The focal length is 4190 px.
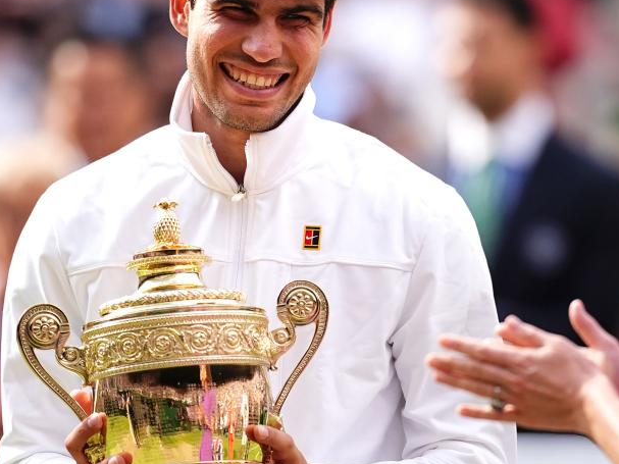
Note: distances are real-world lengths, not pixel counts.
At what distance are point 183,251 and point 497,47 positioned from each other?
8630 millimetres

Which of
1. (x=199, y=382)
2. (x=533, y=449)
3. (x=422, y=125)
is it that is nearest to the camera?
(x=199, y=382)

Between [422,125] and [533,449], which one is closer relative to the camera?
[533,449]

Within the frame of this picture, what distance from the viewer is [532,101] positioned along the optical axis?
15.6 metres

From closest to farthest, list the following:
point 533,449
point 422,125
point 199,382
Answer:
point 199,382
point 533,449
point 422,125

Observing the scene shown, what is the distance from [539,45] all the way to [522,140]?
2215 millimetres

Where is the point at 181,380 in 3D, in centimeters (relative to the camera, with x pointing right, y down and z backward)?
(-21, 24, -674)

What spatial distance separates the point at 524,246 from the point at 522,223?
0.46ft

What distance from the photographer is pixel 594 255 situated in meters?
14.6

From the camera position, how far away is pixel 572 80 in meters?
22.6

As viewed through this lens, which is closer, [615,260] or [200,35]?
[200,35]

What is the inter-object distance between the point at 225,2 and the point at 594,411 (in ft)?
3.38

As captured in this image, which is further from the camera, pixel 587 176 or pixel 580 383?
pixel 587 176

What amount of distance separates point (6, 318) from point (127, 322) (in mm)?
847

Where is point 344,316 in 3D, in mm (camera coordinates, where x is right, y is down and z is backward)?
(61, 150, -7399)

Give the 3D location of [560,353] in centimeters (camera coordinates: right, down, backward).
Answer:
(42, 20, -703)

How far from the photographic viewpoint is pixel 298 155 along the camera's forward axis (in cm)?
761

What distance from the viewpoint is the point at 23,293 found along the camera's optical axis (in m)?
7.52

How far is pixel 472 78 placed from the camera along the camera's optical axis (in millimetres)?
15610

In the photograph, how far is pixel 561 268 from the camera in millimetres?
14488

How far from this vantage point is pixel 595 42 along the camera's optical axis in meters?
23.4

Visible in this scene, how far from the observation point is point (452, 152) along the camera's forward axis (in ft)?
52.6

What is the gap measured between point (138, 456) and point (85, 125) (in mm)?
8166
